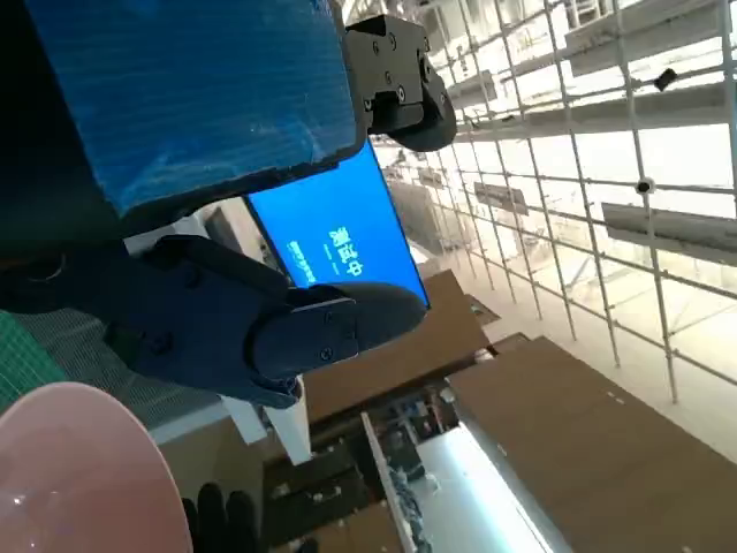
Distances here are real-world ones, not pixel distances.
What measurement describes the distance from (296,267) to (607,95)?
2984 mm

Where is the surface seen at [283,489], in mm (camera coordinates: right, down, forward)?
(-562, 1414, 3033)

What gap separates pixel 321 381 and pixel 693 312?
2963mm

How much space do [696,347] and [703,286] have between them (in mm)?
503

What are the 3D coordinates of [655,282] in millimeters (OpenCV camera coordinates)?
(2251, 26, 3491)

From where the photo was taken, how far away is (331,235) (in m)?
1.280

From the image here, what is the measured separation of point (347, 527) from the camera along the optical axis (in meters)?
2.624

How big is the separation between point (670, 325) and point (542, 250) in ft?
4.975

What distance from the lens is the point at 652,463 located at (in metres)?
2.353

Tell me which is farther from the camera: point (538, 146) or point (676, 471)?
point (538, 146)

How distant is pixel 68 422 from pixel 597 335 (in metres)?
4.523

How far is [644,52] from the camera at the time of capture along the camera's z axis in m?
2.756

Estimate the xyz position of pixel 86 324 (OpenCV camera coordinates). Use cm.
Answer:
(-75.3, 12.0, 120.4)

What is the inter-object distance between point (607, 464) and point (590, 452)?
118mm

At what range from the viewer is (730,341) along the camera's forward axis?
3.046 metres

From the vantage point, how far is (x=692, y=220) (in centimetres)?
297.1

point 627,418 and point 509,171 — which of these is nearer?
point 627,418

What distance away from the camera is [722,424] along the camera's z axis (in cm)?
292.1

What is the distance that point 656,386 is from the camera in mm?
3371

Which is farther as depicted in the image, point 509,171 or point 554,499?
point 509,171

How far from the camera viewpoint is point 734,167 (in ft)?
8.312

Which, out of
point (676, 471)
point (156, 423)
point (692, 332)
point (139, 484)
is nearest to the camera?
point (139, 484)

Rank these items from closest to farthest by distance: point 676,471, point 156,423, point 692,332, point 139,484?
point 139,484 → point 156,423 → point 676,471 → point 692,332
